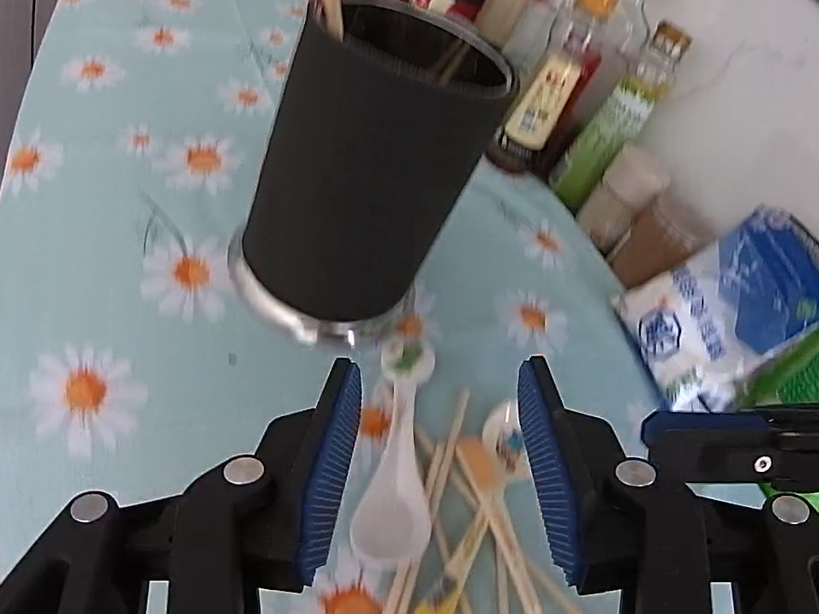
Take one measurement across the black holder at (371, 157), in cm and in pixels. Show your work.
Real span ≈ 17.9 cm
Opposite edges: (320, 321), (423, 13)
Span in the image = √((423 − 320)² + (321 − 13)²) = 325 px
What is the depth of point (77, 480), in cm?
17.3
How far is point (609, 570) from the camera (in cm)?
6.3
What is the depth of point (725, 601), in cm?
24.7
